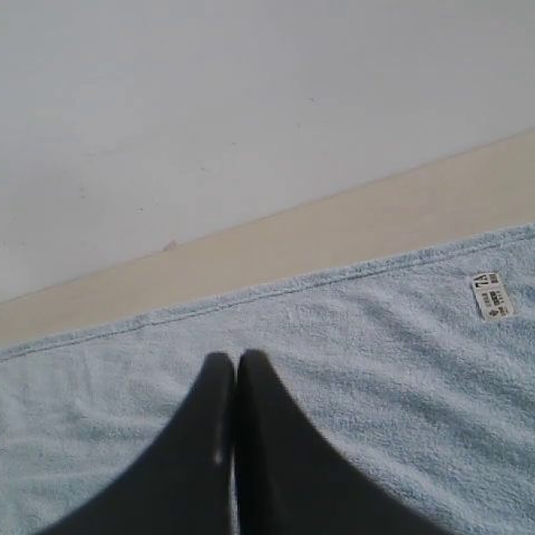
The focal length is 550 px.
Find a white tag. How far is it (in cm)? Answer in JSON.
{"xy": [489, 292], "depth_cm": 42.0}
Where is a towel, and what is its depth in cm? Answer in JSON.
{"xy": [443, 365], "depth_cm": 37.9}
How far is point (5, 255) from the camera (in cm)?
77.1
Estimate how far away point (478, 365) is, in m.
0.367
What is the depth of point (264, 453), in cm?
8.0
